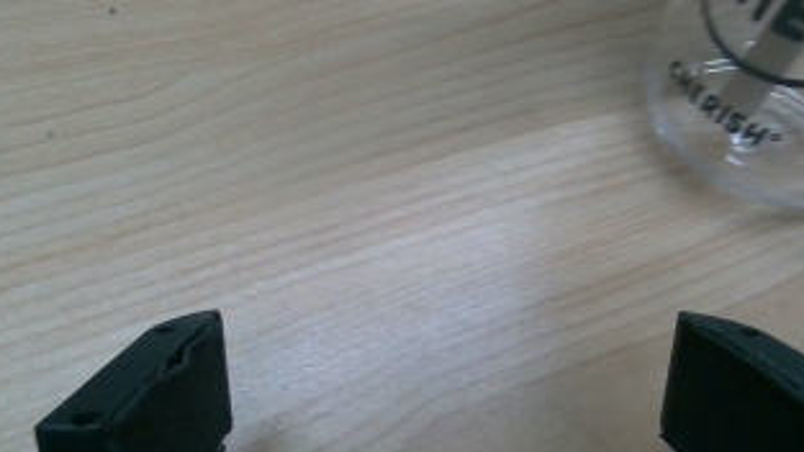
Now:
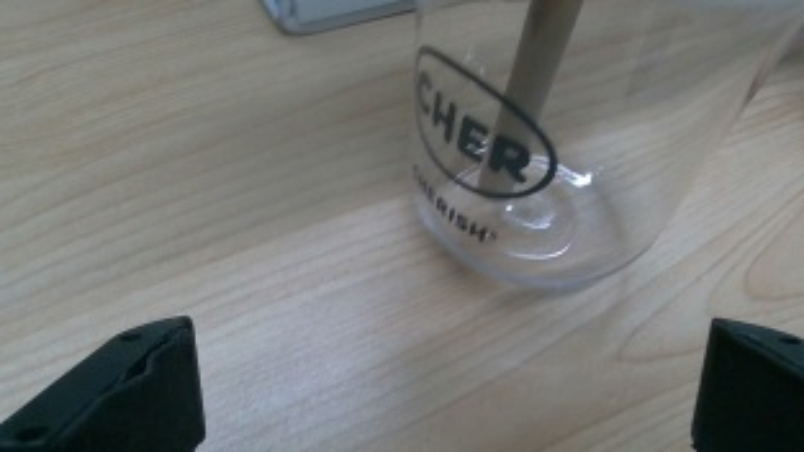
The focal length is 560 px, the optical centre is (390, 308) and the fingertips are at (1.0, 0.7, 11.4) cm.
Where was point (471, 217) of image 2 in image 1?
[751, 115]
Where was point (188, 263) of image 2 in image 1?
[400, 161]
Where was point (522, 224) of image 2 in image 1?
out of view
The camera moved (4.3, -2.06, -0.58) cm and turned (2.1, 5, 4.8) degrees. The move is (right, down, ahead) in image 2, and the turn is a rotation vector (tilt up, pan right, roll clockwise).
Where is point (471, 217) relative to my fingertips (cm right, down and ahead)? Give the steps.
Match in image 1: (751, 115)
Lens distortion: small
With the camera's turn undone = (751, 115) rotated by (-2.1, -5, -4.8) degrees = (666, 121)
Parallax in x = 666 - 471 = 195 px
Pixels from centre = 666 - 390 = 276 px
Depth = (focal length × move right - pixels from centre × move ahead) / parallax = (560 × 4.3 - 276 × (-0.58)) / 195 = (2408 - (-160.08)) / 195 = 2568.08 / 195 = 13.2 cm
Right of the camera = (x - centre x) × depth / focal length = (471 - 390) × 13.2 / 560 = 1.9 cm
Down from the camera = (y - centre y) × depth / focal length = (217 - 308) × 13.2 / 560 = -2.1 cm
Offset = (right, down, depth) - fingertips = (1.9, -2.1, 13.2) - (1.0, 0.7, 11.4) = (0.9, -2.8, 1.8) cm
Is that point where the fingertips would close? no
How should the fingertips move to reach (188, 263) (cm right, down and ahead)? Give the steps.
Match in image 1: (400, 161)
Lens distortion: small
With the camera's turn undone = (400, 161) rotated by (-2.1, -5, -4.8) degrees = (340, 184)
Parallax in x = 340 - 188 = 152 px
Pixels from centre = 340 - 390 = -50 px
Depth = (focal length × move right - pixels from centre × move ahead) / parallax = (560 × 4.3 - (-50) × (-0.58)) / 152 = (2408 - 29) / 152 = 2379 / 152 = 15.7 cm
Right of the camera = (x - centre x) × depth / focal length = (188 - 390) × 15.7 / 560 = -5.7 cm
Down from the camera = (y - centre y) × depth / focal length = (263 - 308) × 15.7 / 560 = -1.3 cm
Offset = (right, down, depth) - fingertips = (-5.7, -1.3, 15.7) - (1.0, 0.7, 11.4) = (-6.7, -2.0, 4.3) cm
Is that point where the fingertips would close? no
